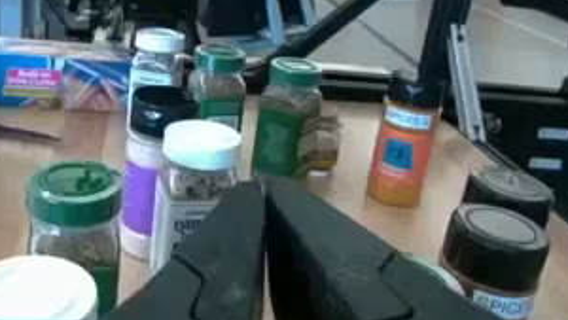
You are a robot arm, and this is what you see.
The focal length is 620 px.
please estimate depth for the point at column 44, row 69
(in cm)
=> Approx. 61.3 cm.
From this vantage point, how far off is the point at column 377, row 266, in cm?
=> Approx. 7.3 cm.
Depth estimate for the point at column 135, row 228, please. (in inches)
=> Approx. 16.0 in.
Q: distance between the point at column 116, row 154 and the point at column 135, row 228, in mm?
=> Approx. 165 mm.
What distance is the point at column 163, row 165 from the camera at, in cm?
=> Approx. 32.6 cm.
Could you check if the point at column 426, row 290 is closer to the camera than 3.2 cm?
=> No.
